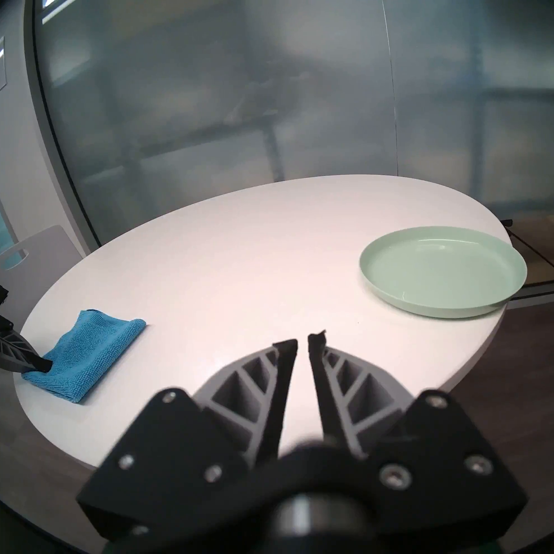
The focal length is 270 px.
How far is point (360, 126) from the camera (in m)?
0.910
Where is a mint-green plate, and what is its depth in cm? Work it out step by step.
Location: (437, 272)
Edge pixels: (362, 272), (526, 272)
Size in the image = 526 - 362 = 164 px
Actual size ≈ 17.7 cm
Depth = focal length · actual size / size in the image = 270 · 17.7 / 164 = 29.1 cm
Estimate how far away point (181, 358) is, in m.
0.267
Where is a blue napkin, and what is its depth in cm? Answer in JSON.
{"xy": [99, 337], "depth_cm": 30.5}
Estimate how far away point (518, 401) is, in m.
0.802
